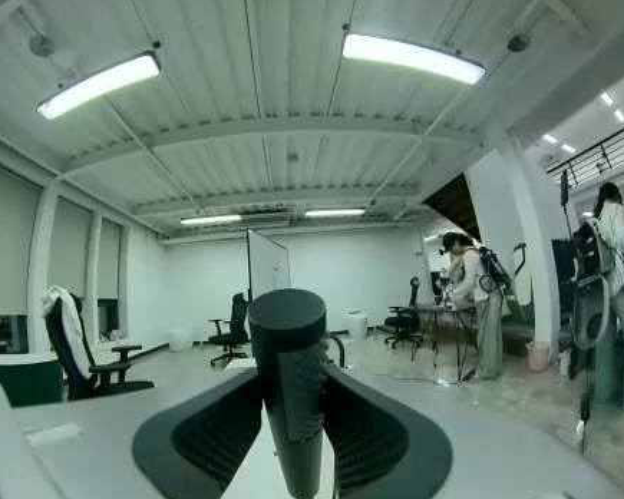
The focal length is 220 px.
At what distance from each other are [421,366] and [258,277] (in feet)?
7.372

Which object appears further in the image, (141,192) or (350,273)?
(350,273)

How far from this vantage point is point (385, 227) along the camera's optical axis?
5398mm

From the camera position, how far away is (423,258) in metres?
5.405

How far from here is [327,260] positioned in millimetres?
5153

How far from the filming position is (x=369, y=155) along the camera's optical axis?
9.976 feet

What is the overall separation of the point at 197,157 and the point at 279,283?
1984 millimetres

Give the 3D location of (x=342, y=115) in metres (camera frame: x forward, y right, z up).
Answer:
(2.216, 0.344, 1.484)

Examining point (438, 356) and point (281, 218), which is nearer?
point (438, 356)

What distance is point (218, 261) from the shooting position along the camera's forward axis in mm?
4797

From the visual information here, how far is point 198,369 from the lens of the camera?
2853 mm

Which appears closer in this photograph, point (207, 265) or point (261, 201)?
point (261, 201)

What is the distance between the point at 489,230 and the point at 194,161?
4.303m

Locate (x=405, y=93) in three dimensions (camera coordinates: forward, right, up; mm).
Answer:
(1925, 974, 1614)

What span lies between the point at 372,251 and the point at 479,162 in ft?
10.149

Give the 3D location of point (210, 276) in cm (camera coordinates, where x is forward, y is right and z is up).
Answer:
(470.7, -236.6, -60.1)

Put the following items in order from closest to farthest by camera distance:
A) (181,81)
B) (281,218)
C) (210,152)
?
(181,81) < (210,152) < (281,218)

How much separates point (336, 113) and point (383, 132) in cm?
56.2

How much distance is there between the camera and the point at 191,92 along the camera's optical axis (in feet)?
5.288

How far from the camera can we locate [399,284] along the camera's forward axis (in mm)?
5220

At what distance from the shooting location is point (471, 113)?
212.3 cm

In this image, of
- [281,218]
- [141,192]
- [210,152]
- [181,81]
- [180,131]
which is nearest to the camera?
[181,81]

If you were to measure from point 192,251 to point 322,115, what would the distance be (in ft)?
13.814
